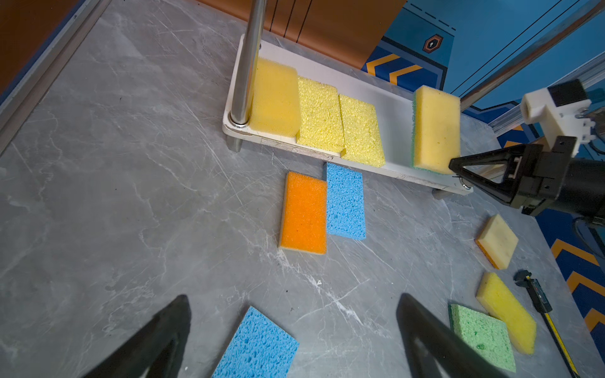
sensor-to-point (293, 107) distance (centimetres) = 31
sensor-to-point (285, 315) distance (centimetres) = 28
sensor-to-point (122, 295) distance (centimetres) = 23
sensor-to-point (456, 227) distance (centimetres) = 47
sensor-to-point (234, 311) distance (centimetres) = 26
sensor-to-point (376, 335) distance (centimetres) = 31
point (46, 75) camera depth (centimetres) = 29
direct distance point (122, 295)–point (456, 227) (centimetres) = 60
